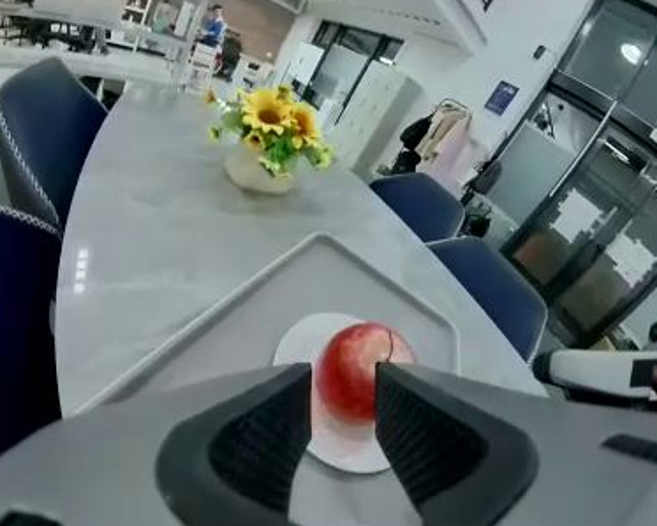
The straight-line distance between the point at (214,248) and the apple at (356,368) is 0.2 m.
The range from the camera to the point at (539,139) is 2.6 m.
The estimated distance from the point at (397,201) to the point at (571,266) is 3.1 m.
